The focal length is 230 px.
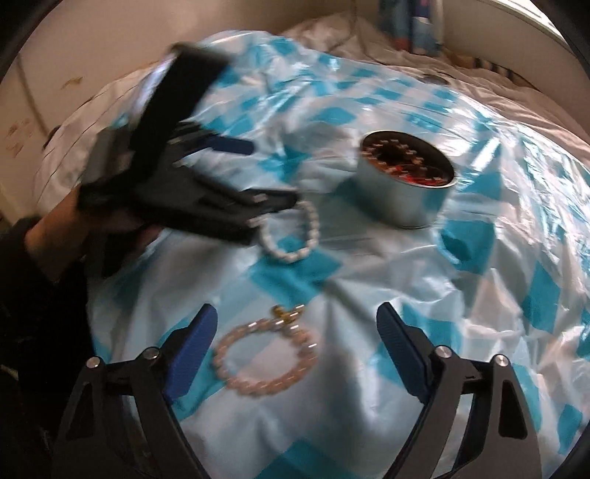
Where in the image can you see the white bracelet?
[295,236]

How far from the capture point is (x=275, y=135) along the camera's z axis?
28.9 cm

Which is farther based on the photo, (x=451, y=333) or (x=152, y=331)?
(x=152, y=331)

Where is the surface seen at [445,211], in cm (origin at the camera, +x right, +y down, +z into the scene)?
(15.1, -3.6, 19.2)

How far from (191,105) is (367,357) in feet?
0.561

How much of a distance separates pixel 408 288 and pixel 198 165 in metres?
0.244

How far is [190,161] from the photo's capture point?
22.9cm

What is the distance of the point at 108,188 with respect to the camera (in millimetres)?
90

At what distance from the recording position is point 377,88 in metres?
0.396

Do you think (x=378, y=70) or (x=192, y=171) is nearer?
(x=192, y=171)

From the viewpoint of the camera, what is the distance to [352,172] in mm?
233

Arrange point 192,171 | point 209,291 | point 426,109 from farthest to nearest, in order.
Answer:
point 426,109
point 209,291
point 192,171

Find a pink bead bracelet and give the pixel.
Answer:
(265, 357)

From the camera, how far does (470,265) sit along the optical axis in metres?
0.147

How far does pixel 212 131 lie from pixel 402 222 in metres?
0.201

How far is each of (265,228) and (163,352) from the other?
0.145 meters

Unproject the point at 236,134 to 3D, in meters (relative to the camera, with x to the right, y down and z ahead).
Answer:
(-0.079, -0.150, 0.268)

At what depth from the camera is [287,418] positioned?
0.337 ft

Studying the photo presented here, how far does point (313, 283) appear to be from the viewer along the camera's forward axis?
0.165 meters
